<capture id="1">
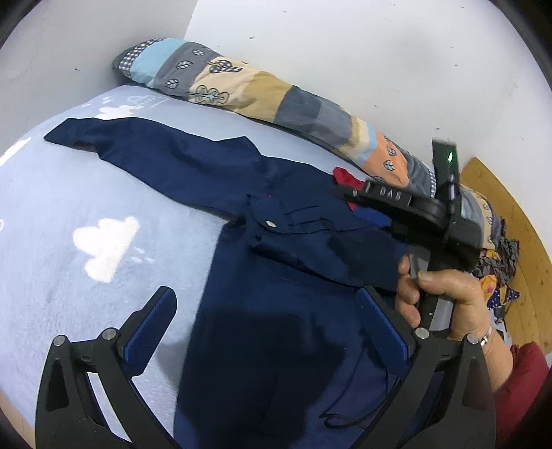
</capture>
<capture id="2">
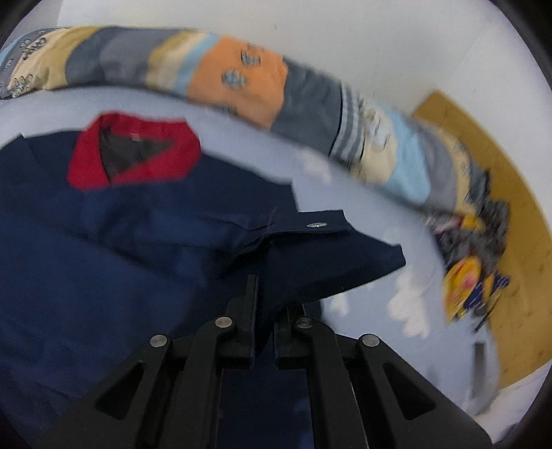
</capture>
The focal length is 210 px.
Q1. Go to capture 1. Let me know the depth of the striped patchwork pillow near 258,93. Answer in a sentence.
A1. The z-distance from the camera to the striped patchwork pillow near 258,93 is 531 mm.

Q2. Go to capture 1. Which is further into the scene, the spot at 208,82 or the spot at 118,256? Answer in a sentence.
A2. Of the spot at 208,82 and the spot at 118,256, the one farther from the camera is the spot at 208,82.

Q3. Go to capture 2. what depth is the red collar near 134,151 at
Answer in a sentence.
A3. Along the camera's viewing axis, the red collar near 134,151 is 214 mm out.

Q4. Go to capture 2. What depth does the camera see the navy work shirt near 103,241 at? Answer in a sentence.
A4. The navy work shirt near 103,241 sits 147 mm from the camera.

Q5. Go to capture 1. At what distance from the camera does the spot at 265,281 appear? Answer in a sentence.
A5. Seen from the camera, the spot at 265,281 lies at a depth of 235 mm.

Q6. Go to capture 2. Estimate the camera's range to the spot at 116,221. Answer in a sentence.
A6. The spot at 116,221 has a depth from the camera of 158 mm.

